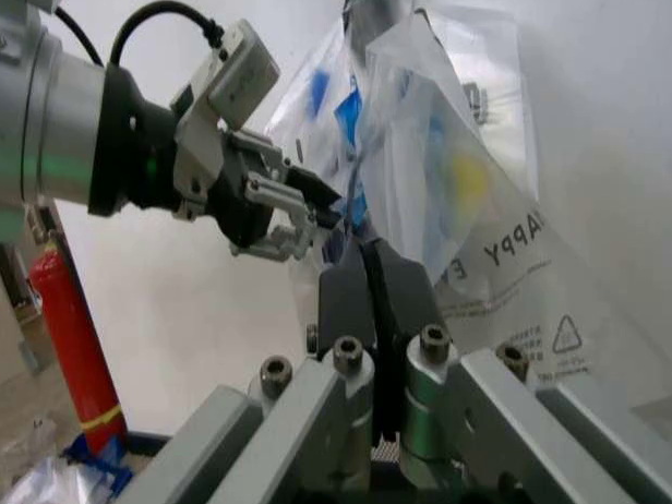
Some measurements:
For this image, determine the depth of point (23, 367). I need it in centimeters. No need to be exact. 164 centimeters
Tell me the distance from the viewpoint to point (154, 122). I need it in centimeters. No need to be exact. 20 centimeters
How far is point (154, 122) from point (23, 367) (centimeters)? No need to be exact. 206 centimeters
Seen from the camera, which is farther off, point (544, 203) or point (33, 418)? point (33, 418)
Estimate depth: point (46, 388). I need it in centimeters. No need to be exact. 139 centimeters
I want to know how far point (46, 388) is from point (645, 160). I need it in centimeters. No need to be exact. 187 centimeters
